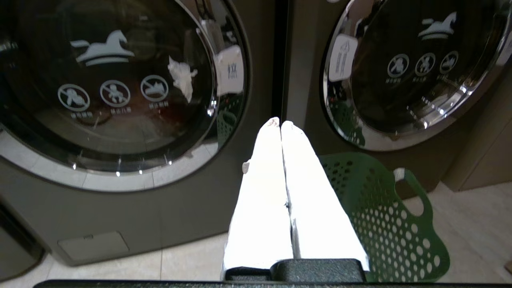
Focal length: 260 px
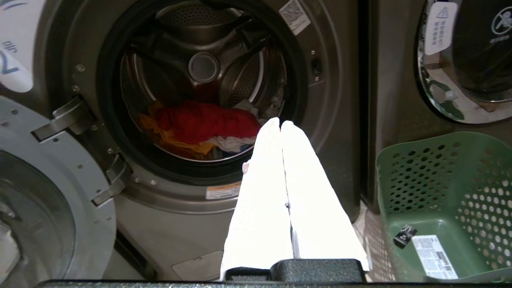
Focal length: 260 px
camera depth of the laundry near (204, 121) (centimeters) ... 93
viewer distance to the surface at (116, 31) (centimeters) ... 46
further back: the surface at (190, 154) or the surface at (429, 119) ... surface at (190, 154)
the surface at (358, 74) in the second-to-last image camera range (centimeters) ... 61
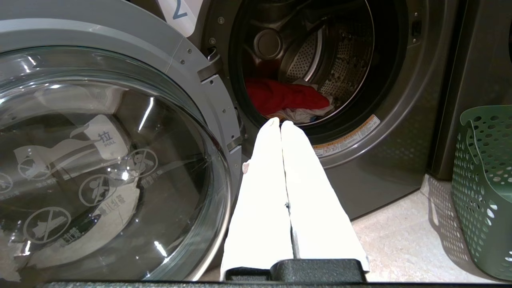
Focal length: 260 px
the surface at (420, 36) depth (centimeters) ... 63
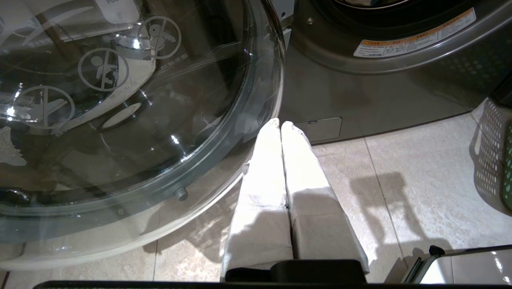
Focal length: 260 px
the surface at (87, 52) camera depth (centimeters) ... 29
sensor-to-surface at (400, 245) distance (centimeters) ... 65
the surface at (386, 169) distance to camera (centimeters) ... 75
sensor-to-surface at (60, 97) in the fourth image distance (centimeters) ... 29
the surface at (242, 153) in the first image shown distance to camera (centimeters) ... 70
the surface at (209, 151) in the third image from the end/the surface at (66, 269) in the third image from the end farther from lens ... surface at (209, 151) in the third image from the end
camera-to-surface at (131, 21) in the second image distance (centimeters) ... 46
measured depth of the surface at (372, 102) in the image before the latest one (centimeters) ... 69
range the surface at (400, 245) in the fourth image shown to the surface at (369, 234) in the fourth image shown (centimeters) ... 8
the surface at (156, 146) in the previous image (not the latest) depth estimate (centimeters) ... 43
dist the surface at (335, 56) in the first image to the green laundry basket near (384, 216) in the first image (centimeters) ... 44
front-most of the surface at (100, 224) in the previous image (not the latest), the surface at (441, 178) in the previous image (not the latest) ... surface at (100, 224) in the previous image (not the latest)
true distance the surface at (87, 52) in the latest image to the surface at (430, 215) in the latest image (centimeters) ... 80
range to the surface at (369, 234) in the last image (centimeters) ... 68
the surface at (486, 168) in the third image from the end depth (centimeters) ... 67
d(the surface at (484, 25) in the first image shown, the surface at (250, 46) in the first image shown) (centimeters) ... 56
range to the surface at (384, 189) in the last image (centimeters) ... 73
